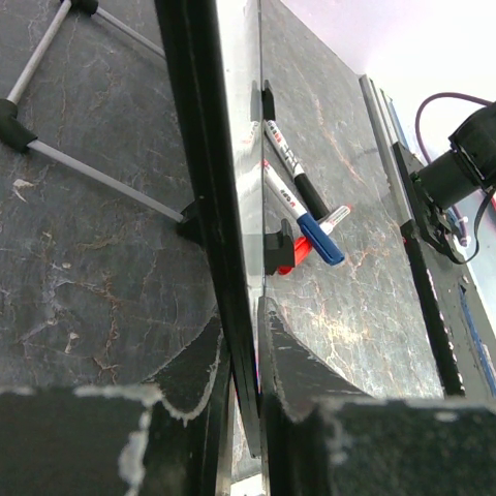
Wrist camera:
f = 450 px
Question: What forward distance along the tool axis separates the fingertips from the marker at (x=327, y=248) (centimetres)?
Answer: 11.5 centimeters from the fingertips.

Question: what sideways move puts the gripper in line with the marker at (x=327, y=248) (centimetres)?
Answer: Just about 5.3 centimeters to the right.

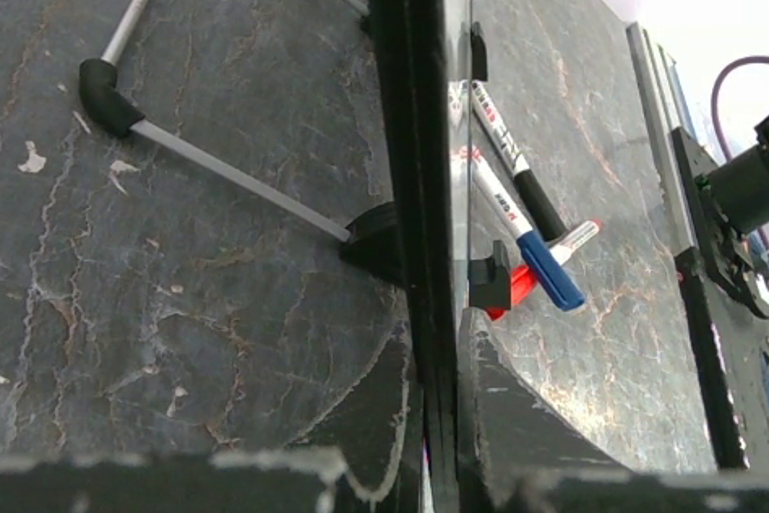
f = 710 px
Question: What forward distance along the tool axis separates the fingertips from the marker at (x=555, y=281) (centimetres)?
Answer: 10.9 centimeters from the fingertips.

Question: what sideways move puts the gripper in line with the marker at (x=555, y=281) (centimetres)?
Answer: Just about 4.9 centimeters to the right.

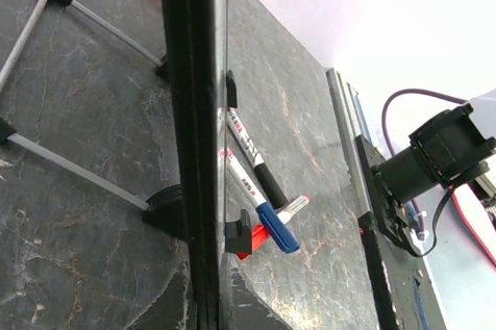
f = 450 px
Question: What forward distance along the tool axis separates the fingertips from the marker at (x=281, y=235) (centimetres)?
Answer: 11.0 centimeters from the fingertips.

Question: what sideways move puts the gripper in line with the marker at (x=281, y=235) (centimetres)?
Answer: Just about 4.9 centimeters to the right.

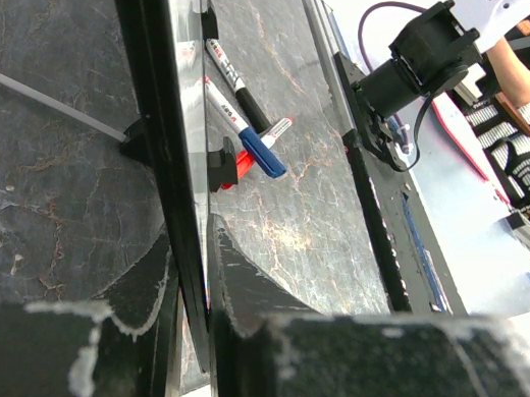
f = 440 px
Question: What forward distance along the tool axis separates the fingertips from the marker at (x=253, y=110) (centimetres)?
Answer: 18.7 centimeters from the fingertips.

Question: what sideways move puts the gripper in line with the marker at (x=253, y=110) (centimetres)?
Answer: Just about 4.5 centimeters to the right.

